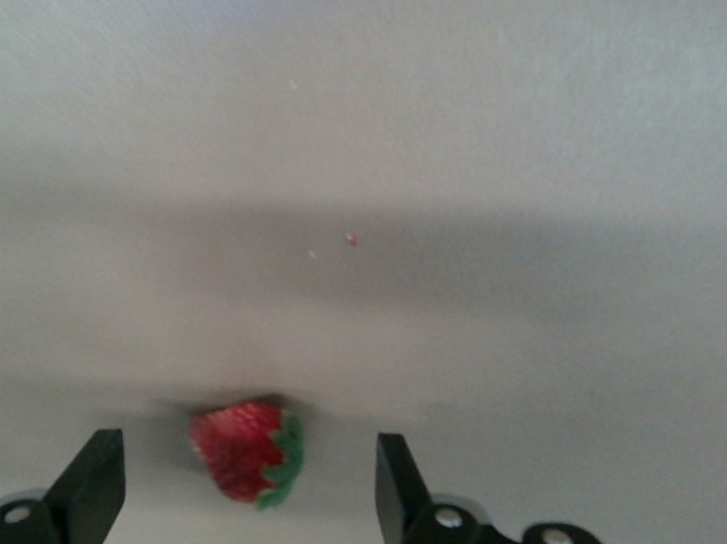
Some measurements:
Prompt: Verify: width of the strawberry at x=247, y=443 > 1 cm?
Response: Yes.

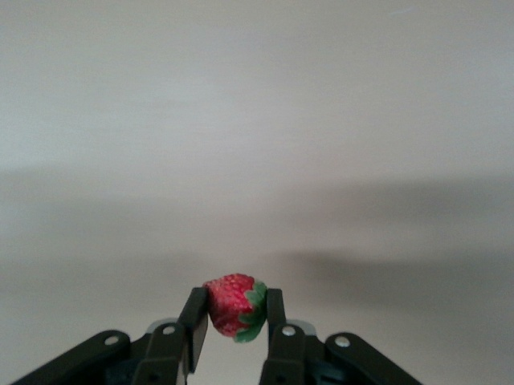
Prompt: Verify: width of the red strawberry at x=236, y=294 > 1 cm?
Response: Yes.

